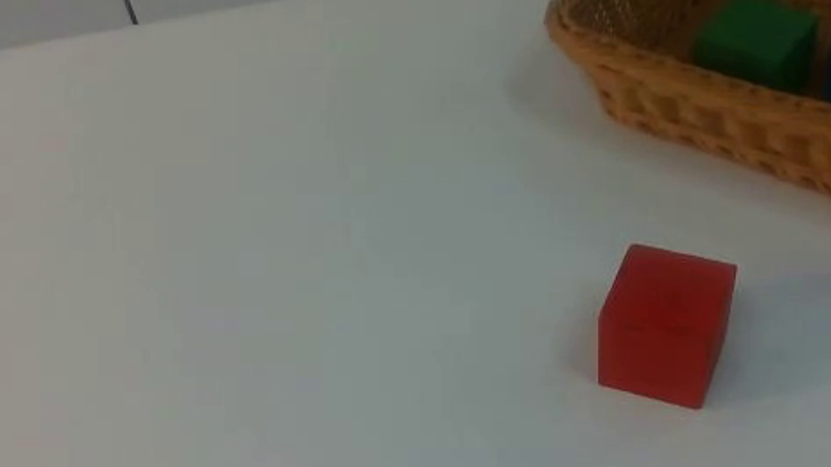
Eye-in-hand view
Query: 100 mm of clearance, enough for the red cube at (662, 321)? Answer in JSON.
Result: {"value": true}
Query: Depth to the green cube at (761, 39), please. [mm] Answer in JSON.
Result: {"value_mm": 568}
Query: The green cube at (761, 39) to the red cube at (662, 321), how far, in mm? Answer in JSON.
Result: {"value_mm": 195}
Query: distance from camera to the red cube at (662, 321), in mm? Answer in JSON.
Result: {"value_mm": 463}
